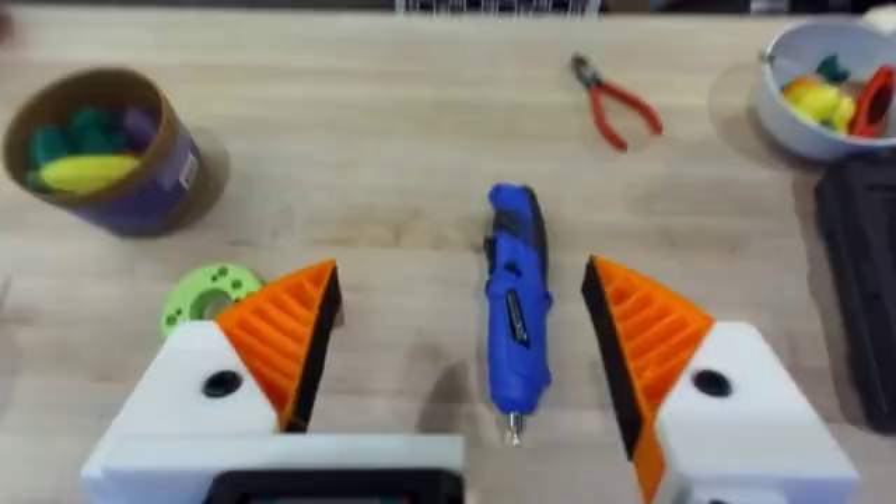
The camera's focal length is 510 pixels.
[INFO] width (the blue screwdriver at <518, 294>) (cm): 5
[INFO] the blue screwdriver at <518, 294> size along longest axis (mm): 207
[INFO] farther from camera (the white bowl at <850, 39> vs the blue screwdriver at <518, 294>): white bowl
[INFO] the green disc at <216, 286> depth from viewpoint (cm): 45
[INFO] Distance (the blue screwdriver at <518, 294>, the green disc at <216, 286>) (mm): 263
